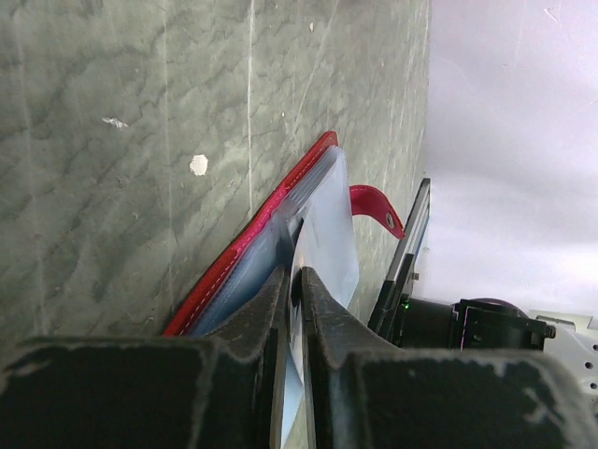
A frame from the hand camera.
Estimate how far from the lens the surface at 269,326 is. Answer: 8.4 cm
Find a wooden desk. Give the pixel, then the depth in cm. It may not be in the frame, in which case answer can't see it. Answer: can't see it
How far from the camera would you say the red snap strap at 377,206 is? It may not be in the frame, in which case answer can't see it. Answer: 21.5 cm
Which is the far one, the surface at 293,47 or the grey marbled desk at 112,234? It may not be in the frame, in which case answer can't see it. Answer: The surface at 293,47
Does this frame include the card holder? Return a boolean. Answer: True
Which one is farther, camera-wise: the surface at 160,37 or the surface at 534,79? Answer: The surface at 534,79
